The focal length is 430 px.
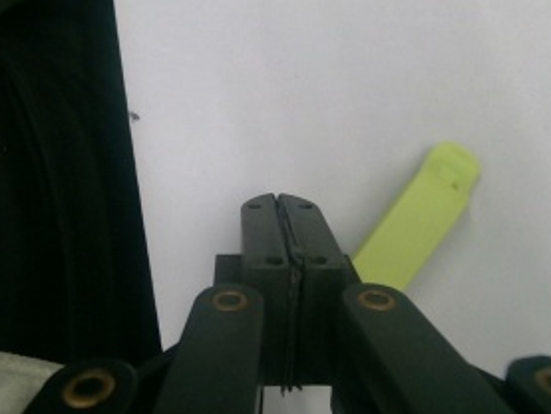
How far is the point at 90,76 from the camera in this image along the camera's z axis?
217 mm

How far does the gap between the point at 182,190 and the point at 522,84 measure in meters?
0.096

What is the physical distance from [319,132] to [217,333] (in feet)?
0.236

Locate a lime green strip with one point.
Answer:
[418, 219]

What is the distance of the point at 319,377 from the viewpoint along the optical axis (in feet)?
0.264

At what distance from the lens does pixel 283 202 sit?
0.096 meters

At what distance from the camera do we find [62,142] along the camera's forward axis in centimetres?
17.1

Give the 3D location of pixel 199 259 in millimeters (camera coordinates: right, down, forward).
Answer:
(-20, 14, 113)

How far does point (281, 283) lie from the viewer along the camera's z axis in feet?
0.249

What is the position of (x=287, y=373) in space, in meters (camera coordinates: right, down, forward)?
(0.002, 0.030, 0.079)

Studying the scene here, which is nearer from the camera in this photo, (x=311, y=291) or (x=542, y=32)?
(x=311, y=291)

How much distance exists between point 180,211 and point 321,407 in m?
0.059

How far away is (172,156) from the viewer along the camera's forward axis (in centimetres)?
11.9

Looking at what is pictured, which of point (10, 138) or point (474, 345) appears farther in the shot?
point (10, 138)

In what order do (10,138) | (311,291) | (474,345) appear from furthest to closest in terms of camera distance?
(10,138)
(474,345)
(311,291)

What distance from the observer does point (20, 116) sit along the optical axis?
168 millimetres

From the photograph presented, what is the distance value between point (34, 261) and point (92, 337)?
0.033m

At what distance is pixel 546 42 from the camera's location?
124 millimetres
